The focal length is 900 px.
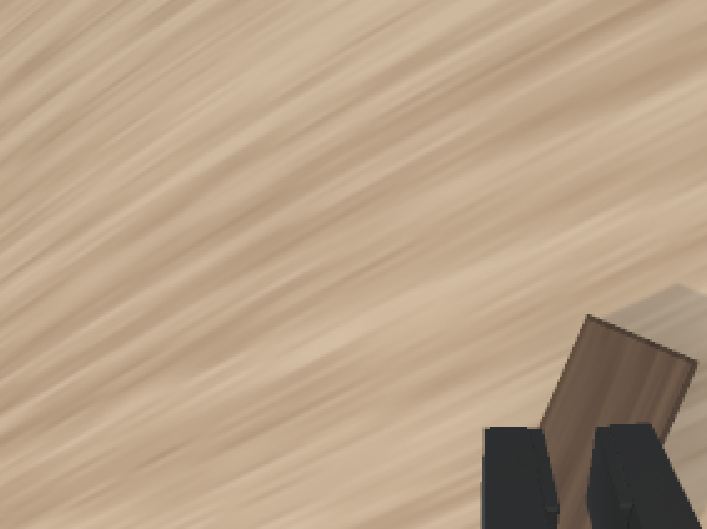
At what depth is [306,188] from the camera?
27.4 cm

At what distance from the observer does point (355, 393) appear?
25.8cm

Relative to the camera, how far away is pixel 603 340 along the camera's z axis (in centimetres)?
21.6

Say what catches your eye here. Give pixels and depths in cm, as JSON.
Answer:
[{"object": "block", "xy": [605, 395], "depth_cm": 21.3}]

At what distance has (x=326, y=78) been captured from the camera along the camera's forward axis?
27.8cm
